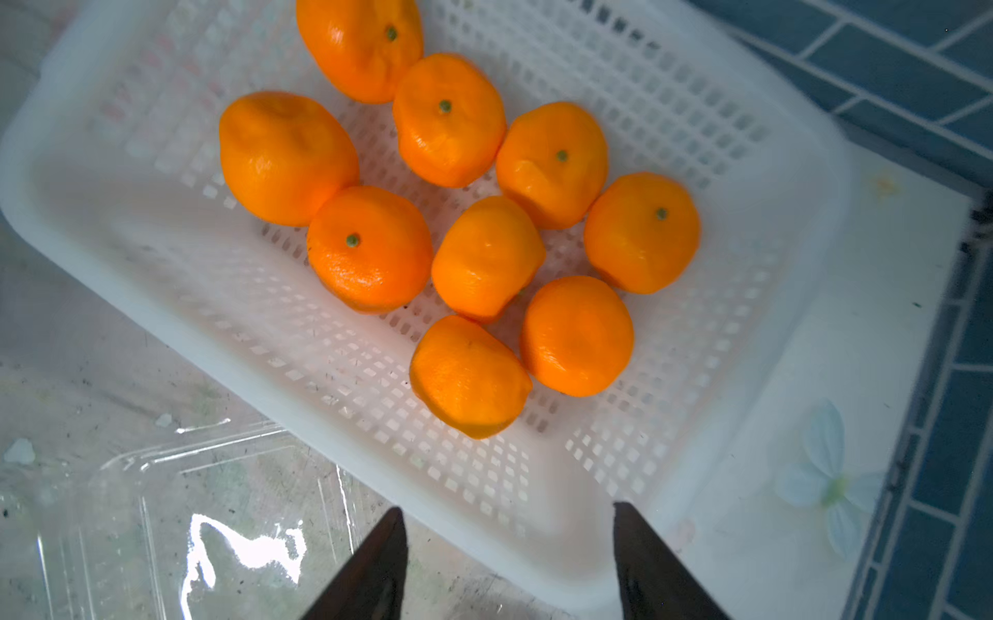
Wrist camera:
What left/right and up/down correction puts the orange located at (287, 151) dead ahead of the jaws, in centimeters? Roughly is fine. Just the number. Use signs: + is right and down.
[-12, -8]
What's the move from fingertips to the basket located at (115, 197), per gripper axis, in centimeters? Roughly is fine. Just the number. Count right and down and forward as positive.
[-20, -6, 12]
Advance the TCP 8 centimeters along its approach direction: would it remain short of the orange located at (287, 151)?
Yes.
